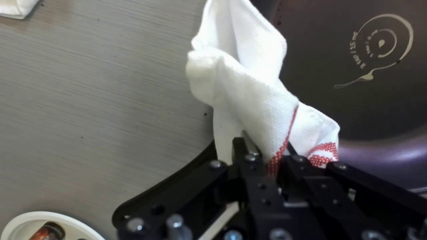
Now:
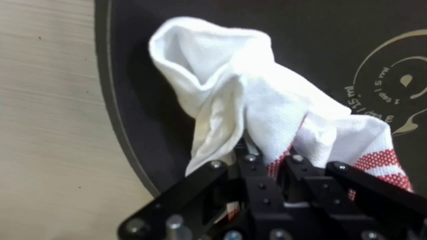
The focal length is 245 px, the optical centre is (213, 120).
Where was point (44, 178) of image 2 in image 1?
[63, 127]
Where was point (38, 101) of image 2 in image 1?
[86, 63]
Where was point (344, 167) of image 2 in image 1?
on the gripper
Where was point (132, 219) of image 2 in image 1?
on the gripper
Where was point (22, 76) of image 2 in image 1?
[83, 45]
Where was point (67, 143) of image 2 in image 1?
[93, 96]
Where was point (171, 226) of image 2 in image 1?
on the gripper
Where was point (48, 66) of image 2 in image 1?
[102, 40]
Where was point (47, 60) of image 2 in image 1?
[103, 37]
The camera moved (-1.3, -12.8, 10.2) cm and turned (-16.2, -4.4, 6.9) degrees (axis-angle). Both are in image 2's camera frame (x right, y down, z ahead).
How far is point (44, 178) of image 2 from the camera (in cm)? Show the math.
In image 1: (63, 127)
Lens distortion: small
Corrected for the turn = (63, 127) rotated by (16.2, 4.4, -6.9) degrees = (83, 75)
Shift in y = 75 - 178 = -103 px
Pixels from centre = 75 - 120 = -45 px
Depth = (focal length · move down - pixels from centre · move ahead) / shift = (245 · (-12.8) - (-45) · 10.2) / (-103) = (-3136 - (-459)) / (-103) = -2677 / (-103) = 26.0 cm
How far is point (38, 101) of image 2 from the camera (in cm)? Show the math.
In image 1: (86, 63)
Lens distortion: small
Corrected for the turn = (86, 63) rotated by (16.2, 4.4, -6.9) degrees = (87, 3)
Shift in y = 3 - 101 = -98 px
Pixels from centre = 3 - 120 = -117 px
Depth = (focal length · move down - pixels from centre · move ahead) / shift = (245 · (-12.8) - (-117) · 10.2) / (-98) = (-3136 - (-1193.4)) / (-98) = -1942.6 / (-98) = 19.8 cm
